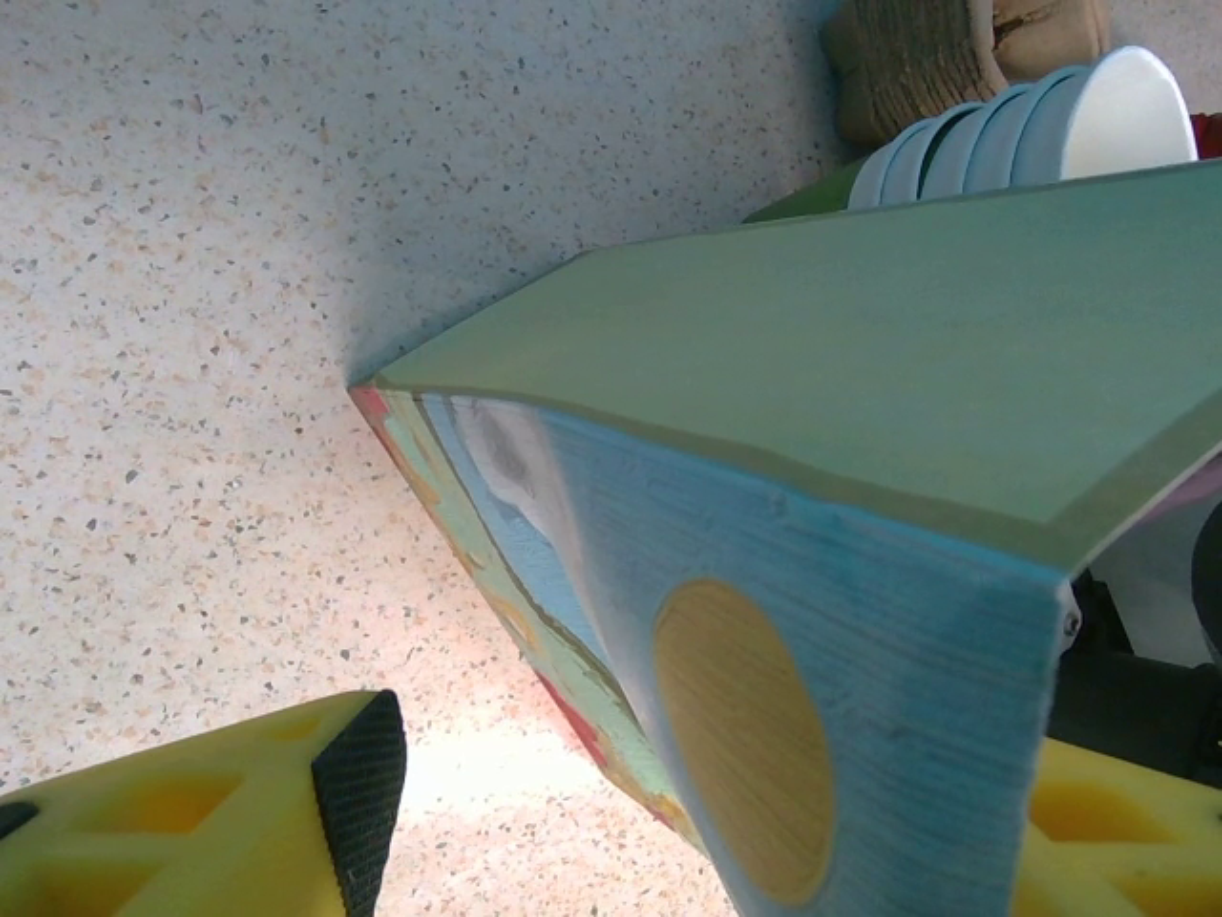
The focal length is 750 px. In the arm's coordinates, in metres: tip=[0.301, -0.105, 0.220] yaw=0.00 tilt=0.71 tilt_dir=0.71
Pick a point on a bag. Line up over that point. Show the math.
Bag: at (860, 574)
Going straight down, the gripper lands at: (311, 536)
Gap right in the picture ≈ -0.003 m
Gap up in the picture ≈ 0.026 m (measured parallel to the ground, though from here the point appears below the landing spot)
Picture right, in the arm's axes = (cos(yaw), sin(yaw)) = (cos(0.00), sin(0.00)) = (1.000, 0.000)
Picture up, in the arm's axes = (-sin(yaw), cos(yaw)) = (0.000, 1.000)
Move = gap right * picture right + gap up * picture up = -0.003 * (1.000, 0.000) + 0.026 * (0.000, 1.000) = (-0.003, 0.026) m
New position = tip + move = (0.301, -0.105) + (-0.003, 0.026) = (0.298, -0.079) m
Length of the move = sqrt((-0.003)^2 + 0.026^2) = 0.026 m
Already lined up (within 0.02 m)? 0.026 >= 0.02, so no
